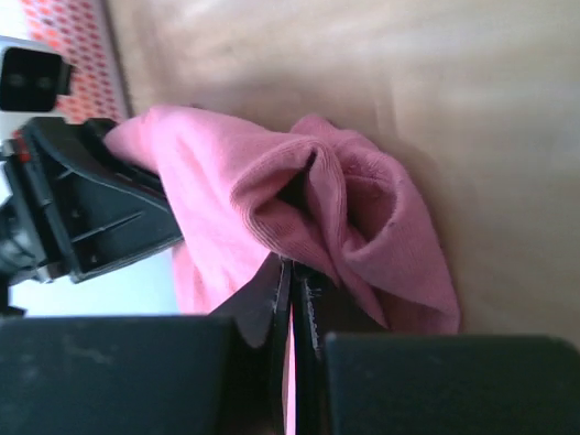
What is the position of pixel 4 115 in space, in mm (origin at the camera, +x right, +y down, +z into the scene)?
(-178, -64, 269)

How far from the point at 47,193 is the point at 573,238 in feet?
0.85

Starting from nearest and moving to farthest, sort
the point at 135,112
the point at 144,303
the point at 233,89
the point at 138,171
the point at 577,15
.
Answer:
1. the point at 577,15
2. the point at 233,89
3. the point at 138,171
4. the point at 135,112
5. the point at 144,303

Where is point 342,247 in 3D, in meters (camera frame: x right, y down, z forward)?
(0.014, 0.008, 0.116)

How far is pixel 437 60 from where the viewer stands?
0.08 m

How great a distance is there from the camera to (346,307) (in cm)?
9.1

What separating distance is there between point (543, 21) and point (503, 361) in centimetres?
5.6

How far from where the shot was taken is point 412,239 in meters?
0.10

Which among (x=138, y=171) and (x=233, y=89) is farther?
(x=138, y=171)

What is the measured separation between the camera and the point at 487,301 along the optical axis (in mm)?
91

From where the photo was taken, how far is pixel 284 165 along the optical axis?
0.12 metres

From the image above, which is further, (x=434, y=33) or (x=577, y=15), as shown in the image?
(x=434, y=33)

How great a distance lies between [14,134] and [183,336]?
29.6cm

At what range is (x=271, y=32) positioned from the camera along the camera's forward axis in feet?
0.47

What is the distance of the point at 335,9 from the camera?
10.9 cm

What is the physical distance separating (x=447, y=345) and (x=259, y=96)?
0.489 ft

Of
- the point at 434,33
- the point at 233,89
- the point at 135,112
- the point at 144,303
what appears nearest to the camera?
the point at 434,33

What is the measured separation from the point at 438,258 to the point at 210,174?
8.7 cm

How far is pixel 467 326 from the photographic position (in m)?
0.10

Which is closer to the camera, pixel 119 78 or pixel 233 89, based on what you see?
pixel 233 89

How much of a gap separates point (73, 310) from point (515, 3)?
86.4cm

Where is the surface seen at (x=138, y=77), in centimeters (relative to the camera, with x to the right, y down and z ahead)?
(-14.9, -13.7, 42.0)

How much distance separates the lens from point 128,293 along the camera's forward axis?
82.7 centimetres
